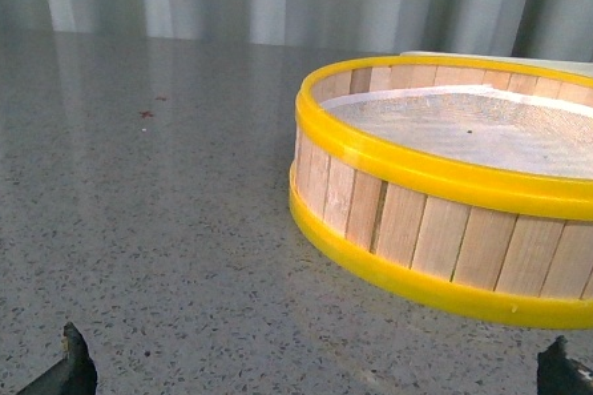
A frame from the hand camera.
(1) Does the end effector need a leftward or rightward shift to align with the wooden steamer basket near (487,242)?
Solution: Right, judging by the image.
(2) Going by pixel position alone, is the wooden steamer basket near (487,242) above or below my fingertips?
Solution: In the camera image, the wooden steamer basket near (487,242) is above the fingertips.
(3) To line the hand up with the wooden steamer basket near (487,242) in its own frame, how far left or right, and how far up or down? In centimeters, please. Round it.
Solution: Shift 8 centimeters right and 3 centimeters down.
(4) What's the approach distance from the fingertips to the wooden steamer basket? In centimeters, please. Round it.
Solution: It's 11 centimeters.
